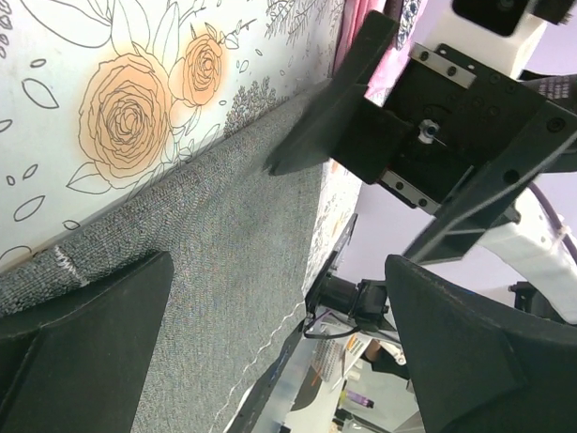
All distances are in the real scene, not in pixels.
line length pixel [39, 137] to pixel [394, 153]: 0.217 m
viewer distance to pixel [204, 342]: 0.218 m
pixel [470, 44] camera depth: 0.224 m
far object pixel [394, 153] vs pixel [183, 160]: Pixel [394, 153]
pixel [565, 342] depth from viewpoint: 0.063 m
pixel [561, 246] distance from lens: 0.363 m
